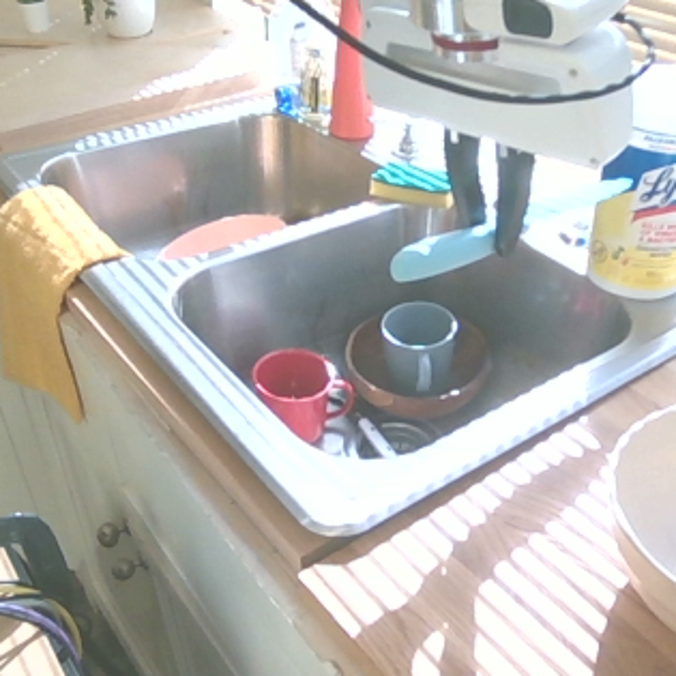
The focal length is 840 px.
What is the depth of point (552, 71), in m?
0.487
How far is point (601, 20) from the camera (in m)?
0.461
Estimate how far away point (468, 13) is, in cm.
47.4
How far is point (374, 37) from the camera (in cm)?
57.0
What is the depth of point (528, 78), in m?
0.502
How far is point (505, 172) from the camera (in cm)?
56.5
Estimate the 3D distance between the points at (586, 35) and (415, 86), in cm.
14.0
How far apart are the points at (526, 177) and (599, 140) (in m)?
0.094
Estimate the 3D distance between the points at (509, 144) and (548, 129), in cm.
4.3
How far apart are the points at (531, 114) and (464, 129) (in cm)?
6.7
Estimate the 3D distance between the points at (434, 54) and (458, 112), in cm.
3.9
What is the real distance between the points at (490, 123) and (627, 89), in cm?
9.1
